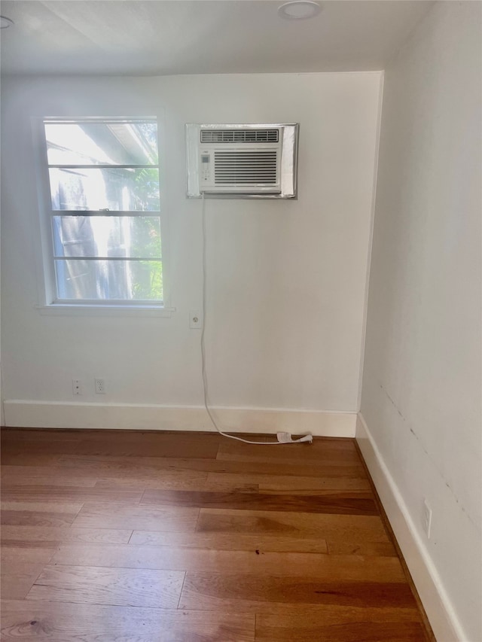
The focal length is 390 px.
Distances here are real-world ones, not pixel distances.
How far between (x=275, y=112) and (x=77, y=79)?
4.10 ft

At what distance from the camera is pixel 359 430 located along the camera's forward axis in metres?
2.61

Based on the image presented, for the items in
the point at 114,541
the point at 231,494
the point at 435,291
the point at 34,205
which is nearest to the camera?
the point at 435,291

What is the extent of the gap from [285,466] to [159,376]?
1060 mm

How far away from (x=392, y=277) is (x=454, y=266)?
70 cm

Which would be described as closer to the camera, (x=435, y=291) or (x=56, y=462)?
(x=435, y=291)

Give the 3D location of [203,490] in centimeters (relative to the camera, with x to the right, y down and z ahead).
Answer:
(-21, 96, 218)

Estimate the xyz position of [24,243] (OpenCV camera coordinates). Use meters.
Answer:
(-1.46, -0.52, 2.61)

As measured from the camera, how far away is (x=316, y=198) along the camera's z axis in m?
2.43

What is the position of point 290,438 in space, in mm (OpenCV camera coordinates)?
(343, 816, 2684)

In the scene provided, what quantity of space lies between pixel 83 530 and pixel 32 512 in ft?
1.11

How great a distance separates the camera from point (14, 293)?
267 centimetres

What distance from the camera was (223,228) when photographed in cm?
250

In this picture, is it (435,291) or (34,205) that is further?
(34,205)

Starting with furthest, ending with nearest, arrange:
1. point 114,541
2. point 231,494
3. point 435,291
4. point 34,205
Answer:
1. point 34,205
2. point 231,494
3. point 114,541
4. point 435,291

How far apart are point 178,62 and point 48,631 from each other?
106 inches

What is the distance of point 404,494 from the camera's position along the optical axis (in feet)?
5.83

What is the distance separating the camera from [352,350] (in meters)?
2.63

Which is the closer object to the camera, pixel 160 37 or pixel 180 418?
pixel 160 37

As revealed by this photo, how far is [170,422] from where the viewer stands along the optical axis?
9.23 ft

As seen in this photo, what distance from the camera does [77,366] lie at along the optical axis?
2.78 m

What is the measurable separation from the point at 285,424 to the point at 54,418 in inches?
66.6

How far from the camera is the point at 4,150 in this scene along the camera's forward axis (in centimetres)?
250
